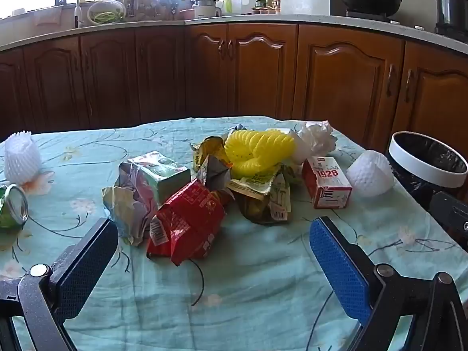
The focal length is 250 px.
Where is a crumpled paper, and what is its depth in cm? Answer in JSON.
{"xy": [127, 203], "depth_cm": 22.7}
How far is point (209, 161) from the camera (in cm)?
29.2
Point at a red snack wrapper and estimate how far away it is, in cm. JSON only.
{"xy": [189, 227], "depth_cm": 20.7}
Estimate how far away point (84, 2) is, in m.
1.468
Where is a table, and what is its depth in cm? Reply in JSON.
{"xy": [183, 327], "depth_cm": 15.0}
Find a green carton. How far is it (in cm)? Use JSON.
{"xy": [163, 175], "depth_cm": 28.8}
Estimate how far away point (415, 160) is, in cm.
32.5
